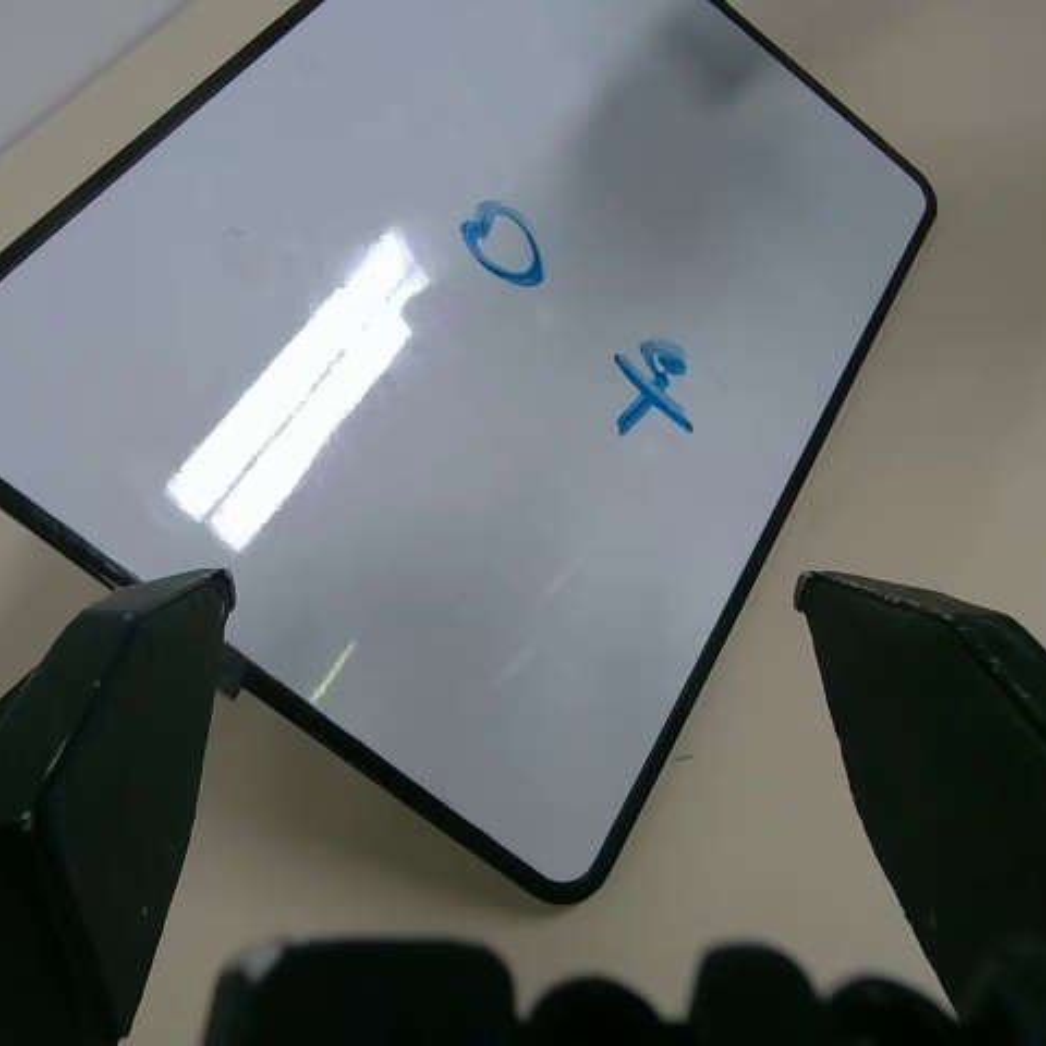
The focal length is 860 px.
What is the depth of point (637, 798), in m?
0.20
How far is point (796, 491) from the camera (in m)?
0.24
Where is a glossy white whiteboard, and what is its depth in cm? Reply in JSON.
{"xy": [262, 369], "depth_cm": 19.7}
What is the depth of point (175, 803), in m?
0.08
